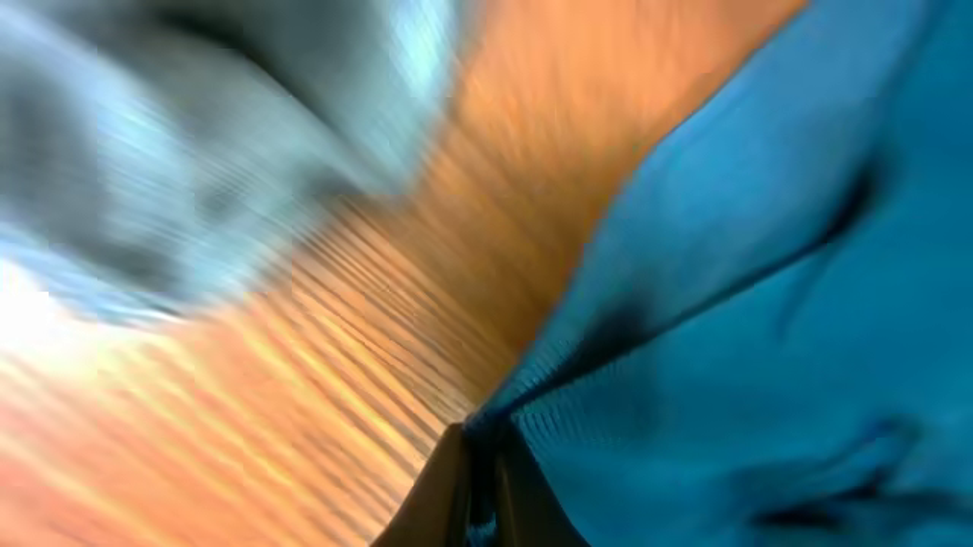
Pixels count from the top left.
**Question:** Identify whether the blue cloth located at (735, 397) is left or right of the gripper in the image.
**Answer:** Right.

**Question:** Question for the scene: gripper goes 1.9 cm ahead in its facing direction — is the blue cloth located at (735, 397) still beyond it?
**Answer:** Yes.

